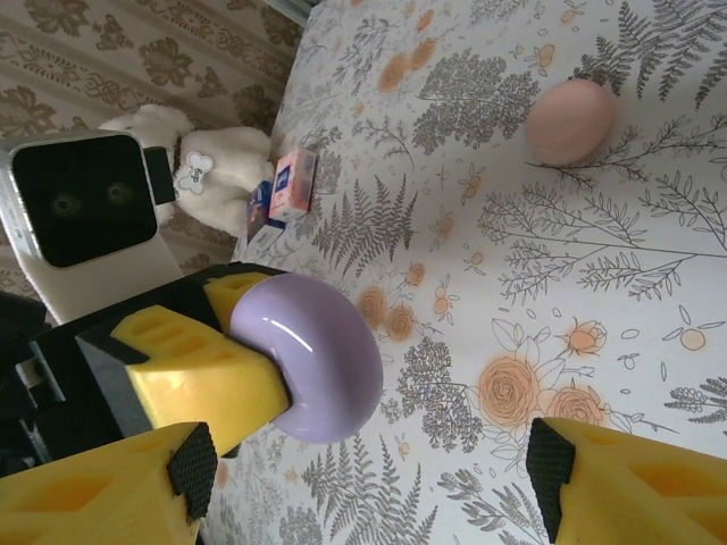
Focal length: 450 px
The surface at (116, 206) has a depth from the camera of 16 cm.
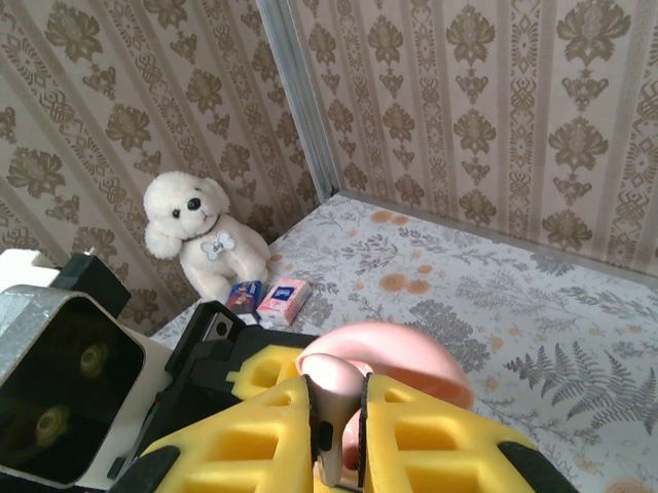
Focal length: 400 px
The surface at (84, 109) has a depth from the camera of 57 cm.
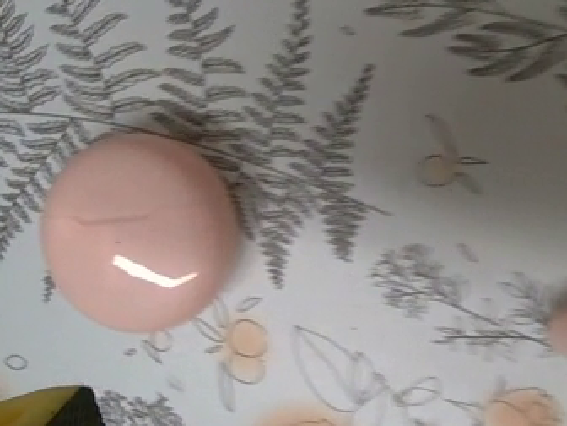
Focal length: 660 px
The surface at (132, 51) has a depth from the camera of 18 cm.
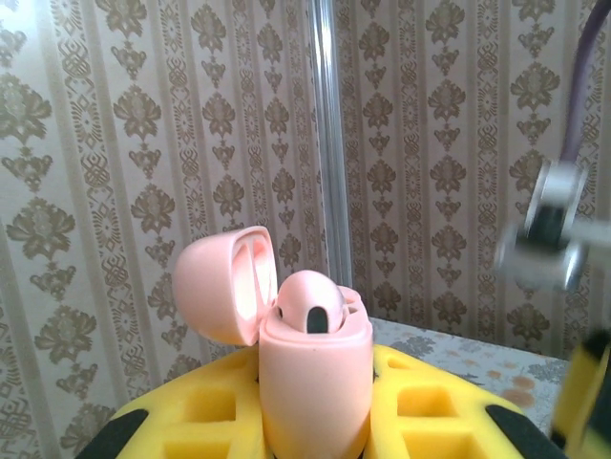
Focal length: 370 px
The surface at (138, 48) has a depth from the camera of 51 cm.
